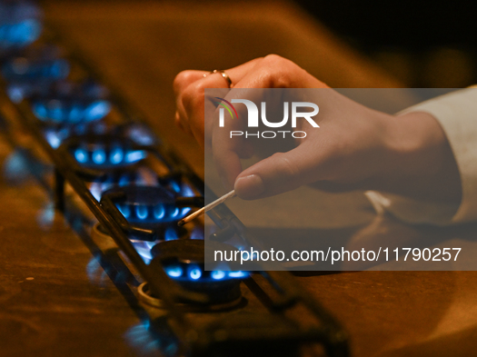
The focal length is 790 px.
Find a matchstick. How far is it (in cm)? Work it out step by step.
Pixel: (207, 208)
Edge pixels: (178, 224), (233, 193)
Apparent span = sqrt((233 - 178)^2 + (224 - 193)^2) = 63 px
True span ≈ 3.9 cm
Distance = focal length * true span / apparent span = 790 * 3.9 / 63 = 48.9 cm
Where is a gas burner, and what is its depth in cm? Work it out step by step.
Pixel: (194, 274)
Edge pixels: (151, 253), (241, 294)
Apparent span = sqrt((241 - 151)^2 + (294 - 253)^2) = 99 px
True span ≈ 5.3 cm
Distance = focal length * true span / apparent span = 790 * 5.3 / 99 = 42.3 cm
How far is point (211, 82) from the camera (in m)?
0.505
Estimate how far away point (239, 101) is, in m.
0.483
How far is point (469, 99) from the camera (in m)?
0.541
